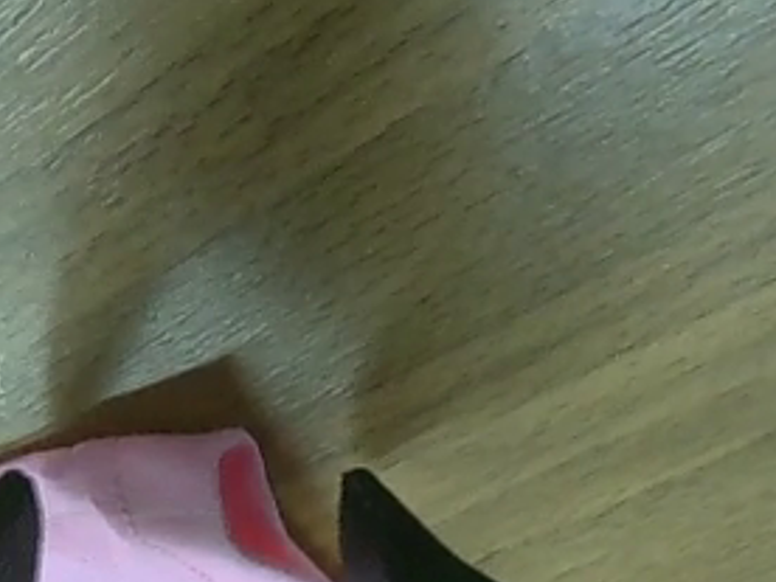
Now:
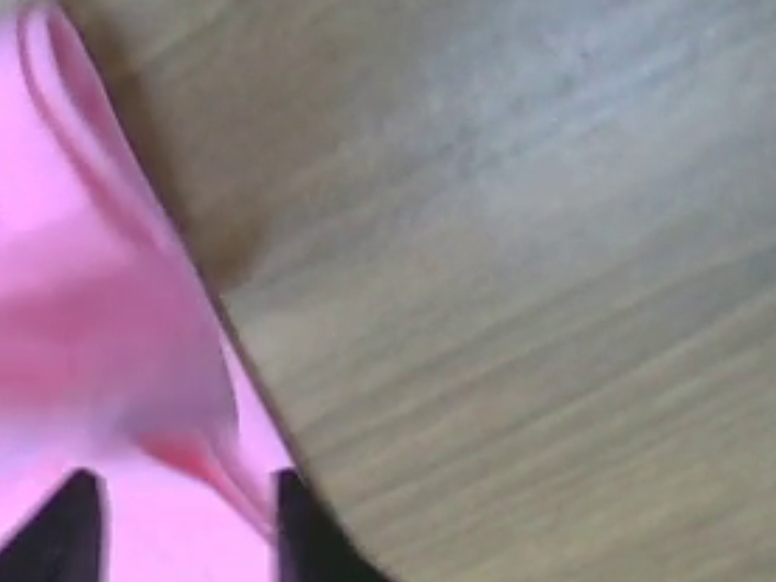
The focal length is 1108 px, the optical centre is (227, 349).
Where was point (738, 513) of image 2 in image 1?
out of view
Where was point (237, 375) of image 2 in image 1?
out of view
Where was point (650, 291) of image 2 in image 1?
out of view
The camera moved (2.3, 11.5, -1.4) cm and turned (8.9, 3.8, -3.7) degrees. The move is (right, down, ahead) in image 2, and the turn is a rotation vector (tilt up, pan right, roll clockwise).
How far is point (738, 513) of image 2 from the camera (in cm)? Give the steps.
In image 1: out of view, so can't triangulate
Depth by eye ≈ 21.4 cm
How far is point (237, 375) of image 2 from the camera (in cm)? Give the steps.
In image 1: out of view, so can't triangulate
Depth by eye ≈ 20.6 cm
